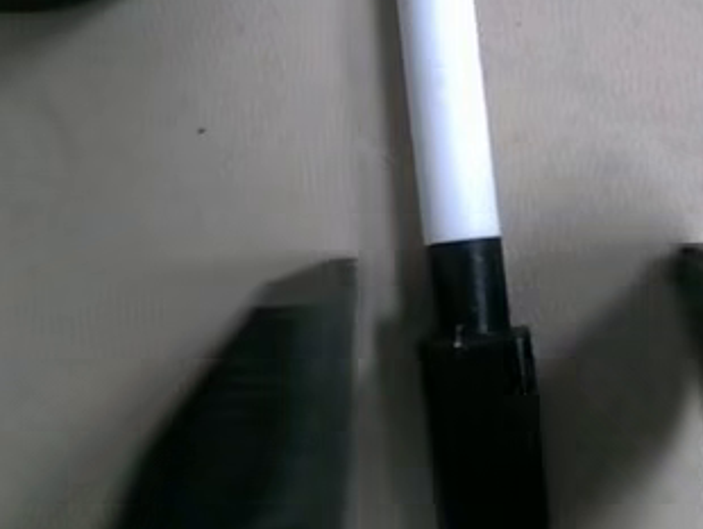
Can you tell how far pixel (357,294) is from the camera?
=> about 10.7 cm
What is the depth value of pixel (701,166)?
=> about 10.3 cm
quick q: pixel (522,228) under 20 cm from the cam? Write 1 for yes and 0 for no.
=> 1
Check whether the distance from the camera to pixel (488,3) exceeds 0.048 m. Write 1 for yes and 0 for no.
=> 1
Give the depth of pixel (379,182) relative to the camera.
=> about 10.6 cm
